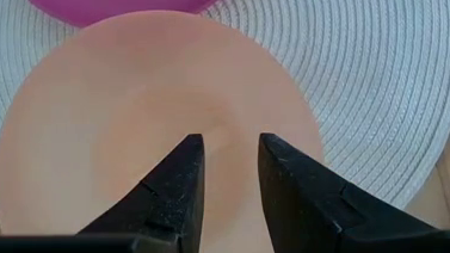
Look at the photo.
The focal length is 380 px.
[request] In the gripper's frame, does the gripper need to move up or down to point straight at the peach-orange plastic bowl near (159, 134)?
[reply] down
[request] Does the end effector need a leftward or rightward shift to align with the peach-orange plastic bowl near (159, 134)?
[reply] left
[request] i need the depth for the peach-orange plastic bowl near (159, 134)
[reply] 9.8 in
